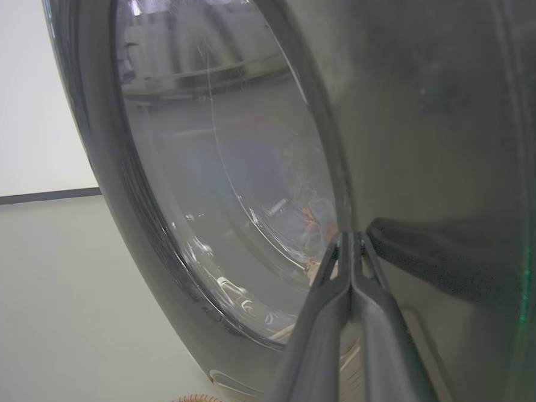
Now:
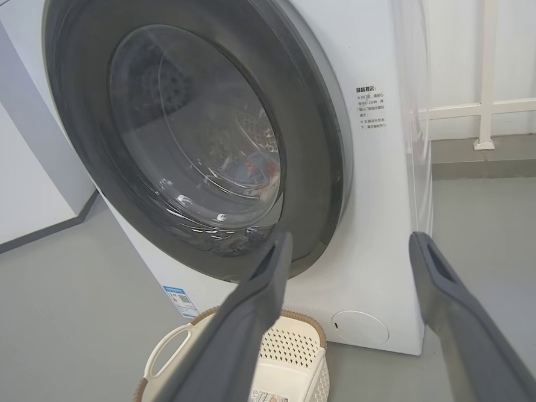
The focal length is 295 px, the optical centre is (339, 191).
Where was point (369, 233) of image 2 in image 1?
out of view
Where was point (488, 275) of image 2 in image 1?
out of view
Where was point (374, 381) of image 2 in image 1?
out of view
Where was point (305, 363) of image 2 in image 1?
out of view
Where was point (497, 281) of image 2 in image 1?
out of view
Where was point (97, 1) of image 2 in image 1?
out of view
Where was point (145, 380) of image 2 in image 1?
out of view
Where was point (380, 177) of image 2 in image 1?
out of view
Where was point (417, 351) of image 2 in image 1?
out of view
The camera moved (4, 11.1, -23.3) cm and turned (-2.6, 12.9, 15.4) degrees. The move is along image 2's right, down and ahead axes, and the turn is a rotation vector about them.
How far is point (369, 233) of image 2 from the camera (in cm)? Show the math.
Match in image 1: out of view, so can't triangulate
Estimated depth: about 39.4 cm
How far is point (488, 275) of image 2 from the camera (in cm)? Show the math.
Match in image 1: out of view, so can't triangulate
Estimated depth: about 66.1 cm
